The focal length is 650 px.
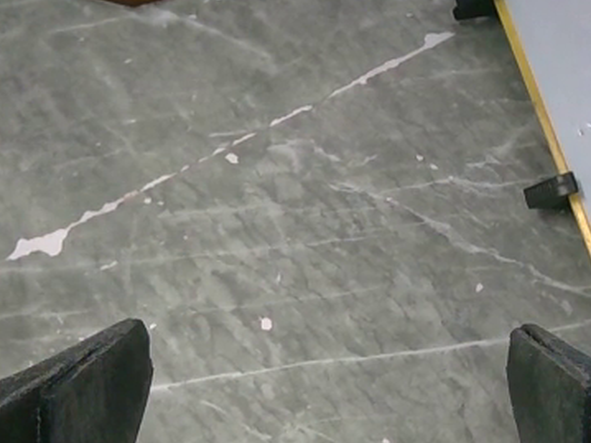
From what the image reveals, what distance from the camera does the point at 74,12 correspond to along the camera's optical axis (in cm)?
47.7

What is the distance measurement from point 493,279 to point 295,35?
215mm

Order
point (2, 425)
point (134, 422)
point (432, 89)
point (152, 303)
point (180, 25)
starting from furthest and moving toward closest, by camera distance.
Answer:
point (180, 25) > point (432, 89) > point (152, 303) > point (134, 422) > point (2, 425)

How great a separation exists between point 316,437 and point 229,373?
0.063m

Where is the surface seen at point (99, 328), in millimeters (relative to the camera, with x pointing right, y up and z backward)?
(-117, -65, -396)

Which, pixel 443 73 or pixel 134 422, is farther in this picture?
pixel 443 73

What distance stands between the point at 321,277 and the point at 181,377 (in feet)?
0.333

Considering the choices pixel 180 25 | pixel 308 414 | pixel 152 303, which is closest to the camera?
pixel 308 414

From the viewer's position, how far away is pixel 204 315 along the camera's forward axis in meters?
0.394

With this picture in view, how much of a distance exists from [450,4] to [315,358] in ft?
0.873

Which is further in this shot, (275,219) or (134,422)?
(275,219)

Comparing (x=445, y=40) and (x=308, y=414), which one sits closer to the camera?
(x=308, y=414)

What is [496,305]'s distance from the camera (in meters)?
0.382

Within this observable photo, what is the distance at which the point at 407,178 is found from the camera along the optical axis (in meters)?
0.415

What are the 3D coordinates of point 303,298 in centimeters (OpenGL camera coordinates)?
(0.6, -4.7, -39.2)

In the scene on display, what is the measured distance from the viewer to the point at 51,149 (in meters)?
0.440

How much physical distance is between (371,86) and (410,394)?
20.5 cm

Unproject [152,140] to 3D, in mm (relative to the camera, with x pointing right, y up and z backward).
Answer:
(-93, 52, -437)

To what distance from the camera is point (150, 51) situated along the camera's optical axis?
461 millimetres

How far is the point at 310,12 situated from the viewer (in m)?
0.463

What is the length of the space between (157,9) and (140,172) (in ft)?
0.412

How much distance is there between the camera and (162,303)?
0.398m

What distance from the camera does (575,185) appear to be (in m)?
0.366
